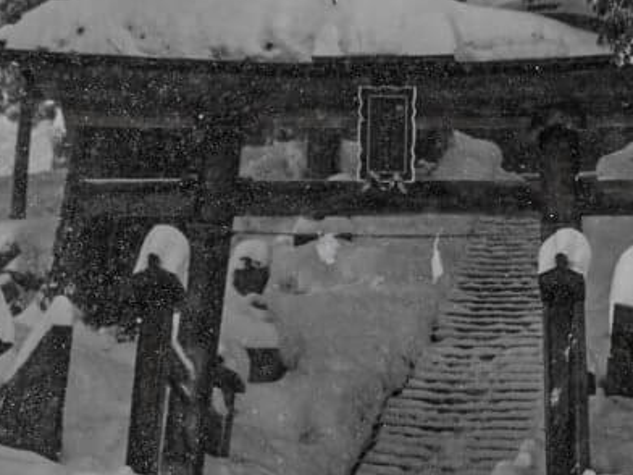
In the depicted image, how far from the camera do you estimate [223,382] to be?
1370 cm

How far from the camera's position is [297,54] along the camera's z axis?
11.0 meters

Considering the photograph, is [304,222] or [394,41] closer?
[394,41]

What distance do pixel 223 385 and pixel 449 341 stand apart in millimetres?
6138

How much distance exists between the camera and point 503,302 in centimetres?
1979

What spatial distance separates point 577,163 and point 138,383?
196 inches

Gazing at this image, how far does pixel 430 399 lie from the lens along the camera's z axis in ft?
55.3

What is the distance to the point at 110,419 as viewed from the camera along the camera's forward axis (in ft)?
42.9

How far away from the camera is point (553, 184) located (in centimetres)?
1085

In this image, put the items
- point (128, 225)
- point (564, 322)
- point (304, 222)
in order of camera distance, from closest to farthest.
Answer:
point (564, 322) < point (128, 225) < point (304, 222)

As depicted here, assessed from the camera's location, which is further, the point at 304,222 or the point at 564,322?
the point at 304,222

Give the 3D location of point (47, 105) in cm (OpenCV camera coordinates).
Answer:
(-583, -288, 2466)

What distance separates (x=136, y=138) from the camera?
1424 cm

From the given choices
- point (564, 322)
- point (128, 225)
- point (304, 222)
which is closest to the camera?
point (564, 322)

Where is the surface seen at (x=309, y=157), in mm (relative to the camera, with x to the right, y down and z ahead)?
(-118, -1585, 21806)

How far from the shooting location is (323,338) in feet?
56.7

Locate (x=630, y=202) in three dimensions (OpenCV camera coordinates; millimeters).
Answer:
(3281, -363, 11146)

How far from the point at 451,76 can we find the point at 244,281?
7705 mm

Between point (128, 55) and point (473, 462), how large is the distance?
7259 millimetres

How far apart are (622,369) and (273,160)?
18.5m

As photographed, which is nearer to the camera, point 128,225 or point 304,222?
point 128,225

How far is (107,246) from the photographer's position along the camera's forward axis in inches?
569

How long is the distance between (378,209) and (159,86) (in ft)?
8.44
